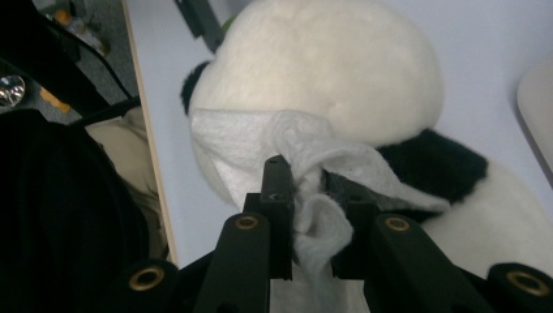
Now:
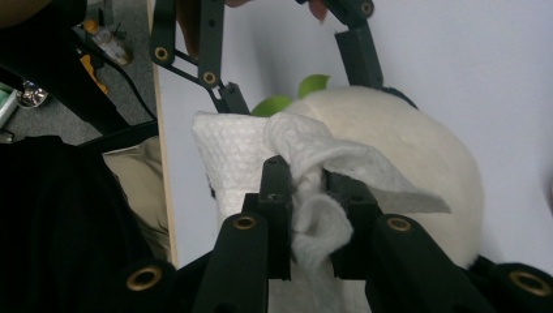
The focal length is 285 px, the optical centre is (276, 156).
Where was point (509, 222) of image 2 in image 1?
[480, 134]
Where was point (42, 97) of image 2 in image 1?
[19, 96]
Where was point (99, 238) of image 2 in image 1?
[88, 200]
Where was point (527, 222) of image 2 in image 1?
[497, 133]
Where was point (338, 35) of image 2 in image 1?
moved
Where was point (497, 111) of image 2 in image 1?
[464, 35]
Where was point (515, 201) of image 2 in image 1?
[485, 115]
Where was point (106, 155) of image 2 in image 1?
[89, 127]
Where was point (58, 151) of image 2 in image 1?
[38, 123]
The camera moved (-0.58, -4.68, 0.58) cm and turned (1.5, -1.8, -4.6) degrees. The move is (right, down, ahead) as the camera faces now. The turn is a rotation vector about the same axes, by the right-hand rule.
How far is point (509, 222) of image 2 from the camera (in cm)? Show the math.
Same point in image 1: (480, 134)
Lens distortion: small
Corrected for the turn = (480, 134) rotated by (-1.5, 1.8, 4.6) degrees = (494, 158)
Parallax in y = 158 − 222 = -64 px
Pixels from centre = 158 − 156 = 2 px
Depth = (focal length × move down − pixels from centre × move ahead) / parallax = (285 × (-4.68) − 2 × 0.58) / (-64) = (-1333.8 − 1.16) / (-64) = -1334.96 / (-64) = 20.9 cm
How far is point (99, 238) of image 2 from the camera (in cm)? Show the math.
Same point in image 1: (88, 200)
Lens distortion: small
Corrected for the turn = (88, 200) rotated by (-1.5, 1.8, 4.6) degrees = (97, 192)
Parallax in y = 192 − 238 = -46 px
Pixels from centre = 192 − 156 = 36 px
Depth = (focal length × move down − pixels from centre × move ahead) / parallax = (285 × (-4.68) − 36 × 0.58) / (-46) = (-1333.8 − 20.88) / (-46) = -1354.68 / (-46) = 29.4 cm
